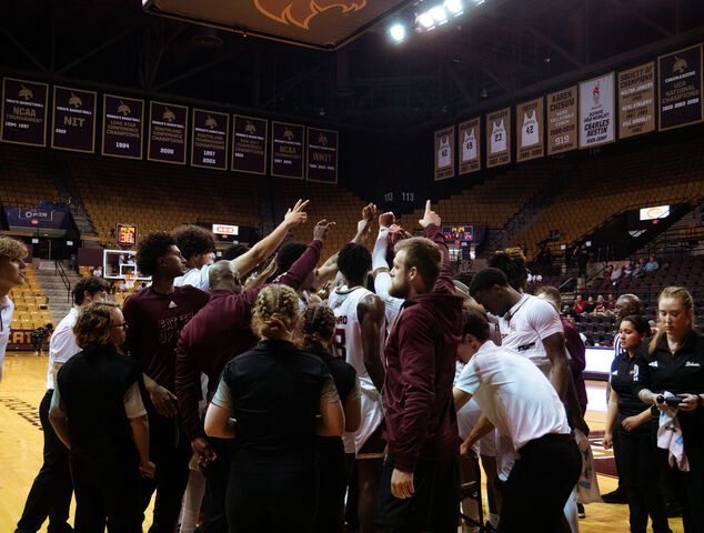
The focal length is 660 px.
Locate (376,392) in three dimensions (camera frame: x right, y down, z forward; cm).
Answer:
(14, 70, 372)

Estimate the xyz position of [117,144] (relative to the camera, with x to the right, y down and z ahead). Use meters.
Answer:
(-6.12, -3.17, 17.33)

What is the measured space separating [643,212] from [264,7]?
16.7 metres

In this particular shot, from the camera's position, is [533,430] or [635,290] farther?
[635,290]

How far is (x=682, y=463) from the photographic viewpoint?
350 cm

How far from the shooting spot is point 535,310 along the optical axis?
3662 millimetres

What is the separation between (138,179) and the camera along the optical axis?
22.8m

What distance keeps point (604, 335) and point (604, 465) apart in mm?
8396

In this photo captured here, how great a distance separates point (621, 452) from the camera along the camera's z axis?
418cm

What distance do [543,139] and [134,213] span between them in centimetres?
1299

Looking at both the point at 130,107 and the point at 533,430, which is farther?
the point at 130,107

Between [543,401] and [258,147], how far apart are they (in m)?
17.0

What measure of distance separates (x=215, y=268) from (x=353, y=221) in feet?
66.5

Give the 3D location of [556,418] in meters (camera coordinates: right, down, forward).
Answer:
(0.85, 0.63, 2.75)

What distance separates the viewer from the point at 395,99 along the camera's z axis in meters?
22.6

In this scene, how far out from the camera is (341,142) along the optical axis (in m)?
24.1

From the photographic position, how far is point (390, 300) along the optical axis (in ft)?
13.6

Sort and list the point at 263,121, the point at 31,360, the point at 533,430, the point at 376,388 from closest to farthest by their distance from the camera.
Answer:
the point at 533,430 < the point at 376,388 < the point at 31,360 < the point at 263,121

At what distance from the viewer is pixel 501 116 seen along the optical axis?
17578 millimetres

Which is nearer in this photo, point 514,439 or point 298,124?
point 514,439

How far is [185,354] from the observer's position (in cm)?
295

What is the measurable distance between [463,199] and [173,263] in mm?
21231

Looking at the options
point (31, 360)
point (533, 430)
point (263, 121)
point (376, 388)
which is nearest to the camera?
point (533, 430)
